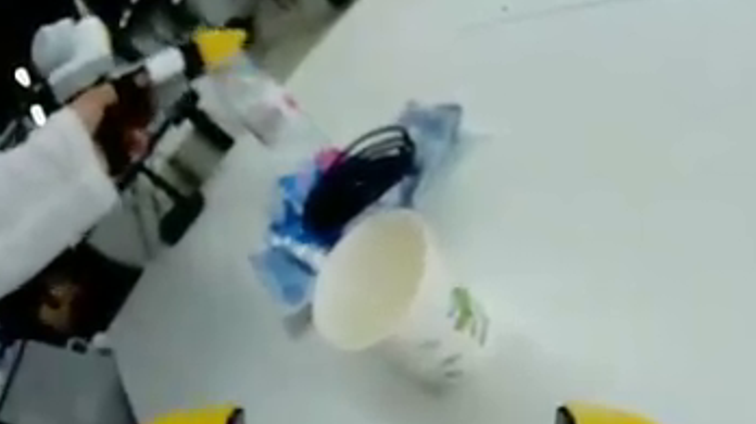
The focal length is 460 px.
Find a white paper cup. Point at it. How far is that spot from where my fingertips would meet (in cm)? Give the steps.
Where the fingertips would meet: at (427, 392), depth ~ 12.8 cm
White paper cup: at (389, 298), depth ~ 21.7 cm
Ahead = object depth - fingertip depth = 21.7 - 12.8 = 8.9 cm
Right of the fingertips ~ -1.1 cm
Down from the fingertips ~ -1.0 cm
Total distance = sqrt(ahead**2 + right**2 + down**2) = sqrt(8.9**2 + (-1.1)**2 + (-1.0)**2) = 9.0 cm
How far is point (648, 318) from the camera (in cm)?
18.7
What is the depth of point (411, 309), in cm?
18.1
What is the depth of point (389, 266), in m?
0.223
